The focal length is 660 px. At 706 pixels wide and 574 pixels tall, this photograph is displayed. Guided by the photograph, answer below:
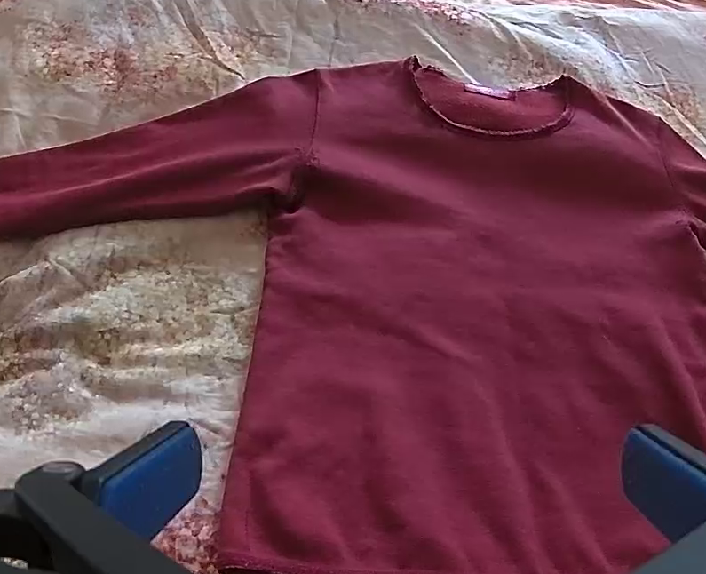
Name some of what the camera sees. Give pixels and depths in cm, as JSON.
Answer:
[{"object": "bed", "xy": [51, 292], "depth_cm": 50.4}]

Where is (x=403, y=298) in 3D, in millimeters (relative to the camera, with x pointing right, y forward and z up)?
(40, 533, -9)

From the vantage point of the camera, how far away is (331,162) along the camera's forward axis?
1.970ft

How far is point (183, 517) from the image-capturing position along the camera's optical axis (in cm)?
41.1

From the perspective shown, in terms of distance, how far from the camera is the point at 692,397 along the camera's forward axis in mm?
464

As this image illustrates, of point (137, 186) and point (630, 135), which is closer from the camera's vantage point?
point (137, 186)

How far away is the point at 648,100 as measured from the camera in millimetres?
729

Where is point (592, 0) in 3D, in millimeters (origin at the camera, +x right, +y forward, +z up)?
(434, 1086, 529)

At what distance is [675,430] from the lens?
455mm

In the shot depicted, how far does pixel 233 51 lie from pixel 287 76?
0.07m

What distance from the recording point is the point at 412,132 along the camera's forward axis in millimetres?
634

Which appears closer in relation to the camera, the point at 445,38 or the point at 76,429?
the point at 76,429

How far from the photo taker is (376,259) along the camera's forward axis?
553 millimetres

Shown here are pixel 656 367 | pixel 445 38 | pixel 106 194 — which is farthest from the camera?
pixel 445 38

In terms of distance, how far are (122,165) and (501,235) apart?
35.2 centimetres

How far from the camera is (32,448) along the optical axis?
1.395ft

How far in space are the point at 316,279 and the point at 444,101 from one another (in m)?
0.25

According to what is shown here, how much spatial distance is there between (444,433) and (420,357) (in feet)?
0.22
